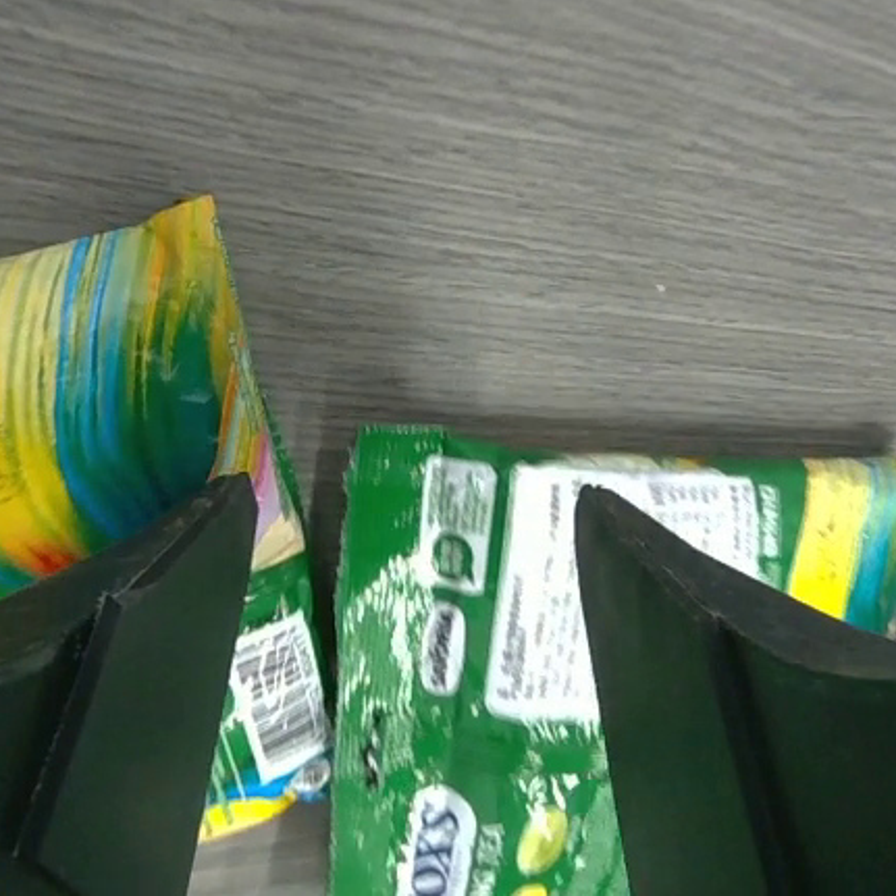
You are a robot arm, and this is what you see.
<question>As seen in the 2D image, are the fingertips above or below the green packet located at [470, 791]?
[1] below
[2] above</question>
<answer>[2] above</answer>
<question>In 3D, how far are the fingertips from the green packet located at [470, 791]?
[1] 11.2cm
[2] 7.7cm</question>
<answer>[2] 7.7cm</answer>
